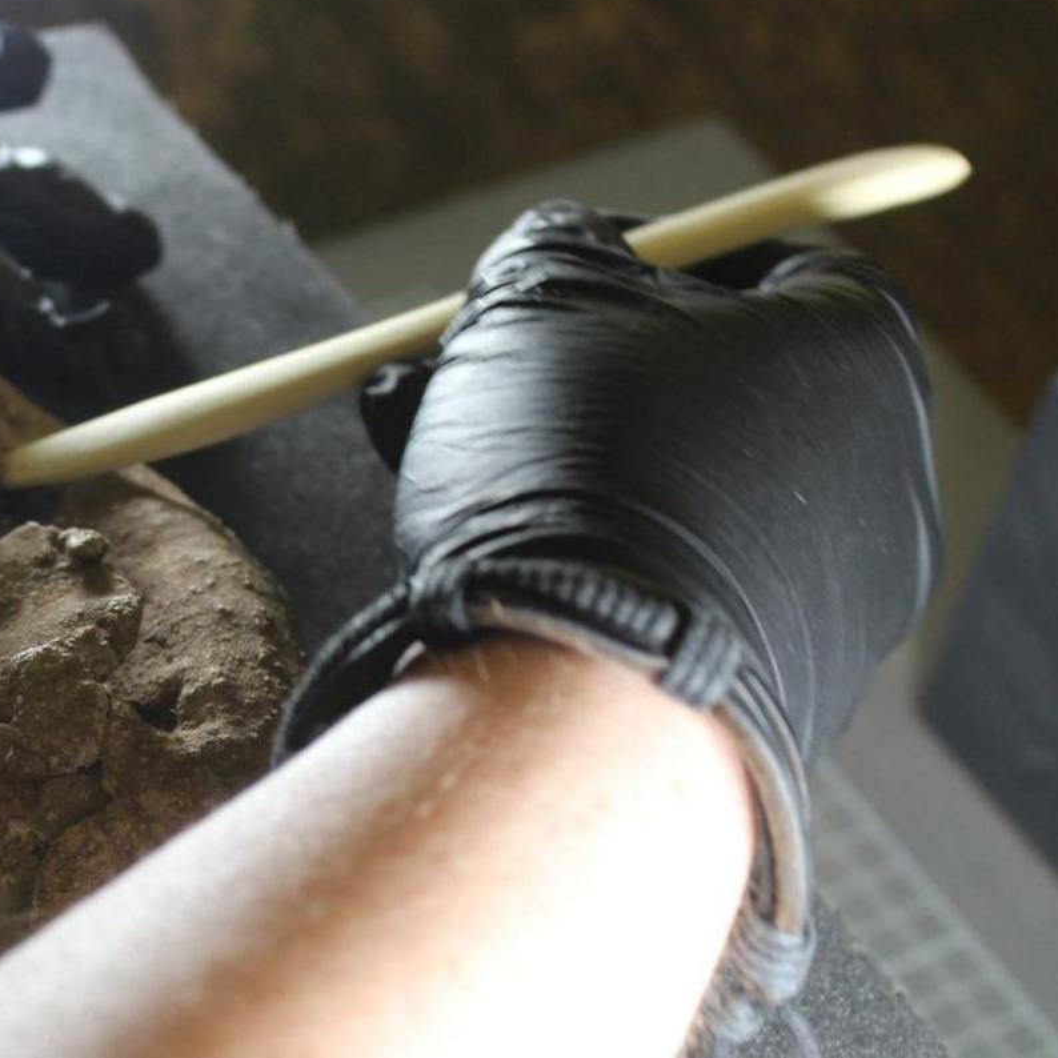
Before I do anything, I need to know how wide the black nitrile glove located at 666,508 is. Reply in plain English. Looks like 10.9 centimetres.
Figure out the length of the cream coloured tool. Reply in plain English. My estimate is 18.2 centimetres.
